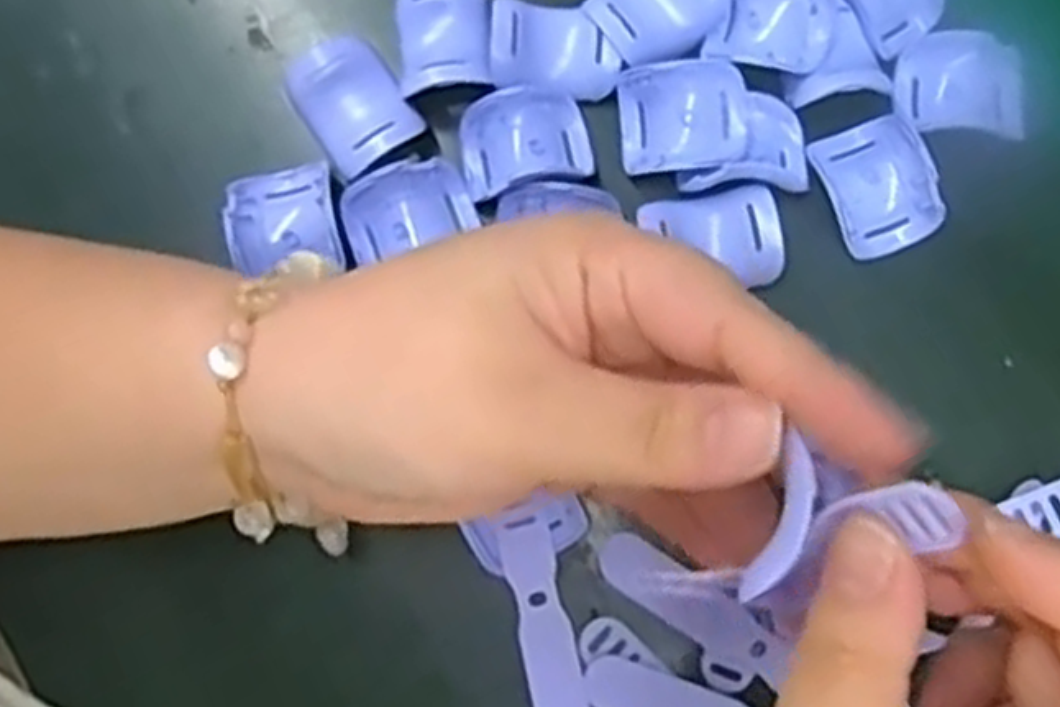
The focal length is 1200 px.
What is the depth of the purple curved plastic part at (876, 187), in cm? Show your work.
Opposite edges: (858, 124), (911, 249)
Real span ~ 3.9 cm
Span in the image = sqrt((911 - 858)**2 + (249 - 124)**2) = 136 px
Depth = focal length * real span / span in the image = 1200 * 3.9 / 136 = 34.4 cm
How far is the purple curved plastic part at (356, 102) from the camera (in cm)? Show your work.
Opposite edges: (313, 46), (385, 162)
Real span ~ 4.0 cm
Span in the image = sqrt((385 - 313)**2 + (162 - 46)**2) = 137 px
Depth = focal length * real span / span in the image = 1200 * 4.0 / 137 = 35.0 cm
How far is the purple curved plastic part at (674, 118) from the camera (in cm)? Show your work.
Opposite edges: (618, 116), (745, 116)
Real span ~ 3.7 cm
Span in the image = 745 - 618 = 127 px
Depth = focal length * real span / span in the image = 1200 * 3.7 / 127 = 35.0 cm
